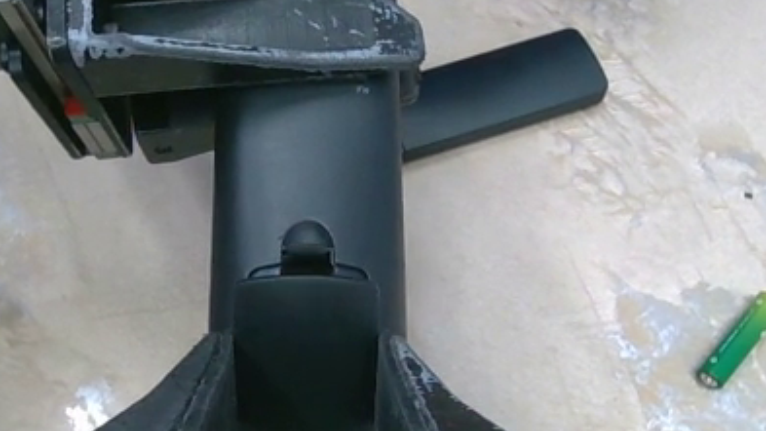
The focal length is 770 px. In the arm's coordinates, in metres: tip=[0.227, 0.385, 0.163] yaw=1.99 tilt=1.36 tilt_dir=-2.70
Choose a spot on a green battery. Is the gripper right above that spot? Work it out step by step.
Green battery: at (763, 311)
Going straight down, the gripper lands at: (309, 362)
Offset right in the image ≈ 0.157 m
Offset up in the image ≈ 0.062 m
Image right, in the arm's axes = (cos(yaw), sin(yaw)) = (cos(1.99), sin(1.99)) = (-0.407, 0.913)
Image up, in the arm's axes = (-sin(yaw), cos(yaw)) = (-0.913, -0.407)
Move = offset right * image right + offset up * image up = 0.157 * (-0.407, 0.913) + 0.062 * (-0.913, -0.407) = (-0.121, 0.118) m
Goal = tip + move = (0.227, 0.385) + (-0.121, 0.118) = (0.106, 0.503) m
Length of the move = sqrt((-0.121)^2 + 0.118^2) = 0.169 m
Lined up (within 0.02 m)? 0.169 >= 0.02, so no
